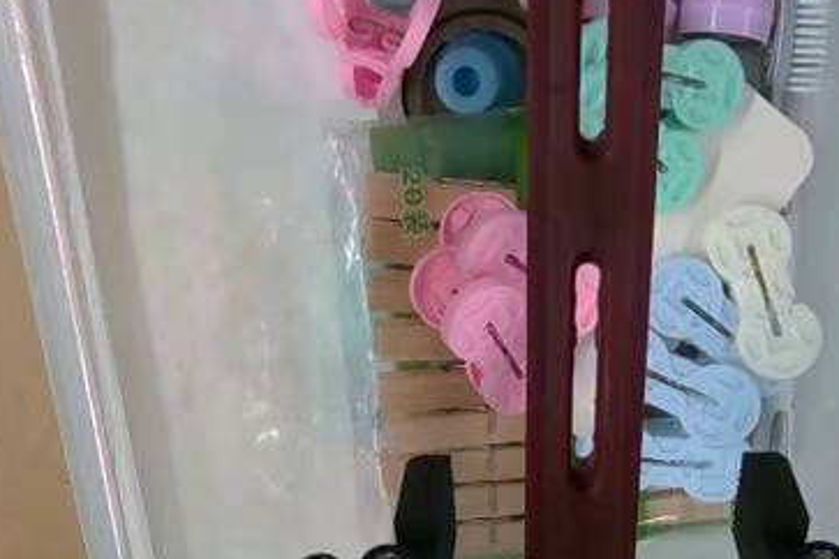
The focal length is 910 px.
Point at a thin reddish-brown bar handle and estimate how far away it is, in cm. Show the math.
Location: (592, 188)
Edges: (530, 259), (650, 264)
Size in the image = √((650 - 530)² + (264 - 259)²) = 120 px
Real size ≈ 1.9 cm
Depth = focal length · real size / size in the image = 910 · 1.9 / 120 = 14.4 cm
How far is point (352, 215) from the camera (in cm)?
28.9
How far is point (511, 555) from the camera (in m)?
0.32
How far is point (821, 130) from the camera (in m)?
0.28
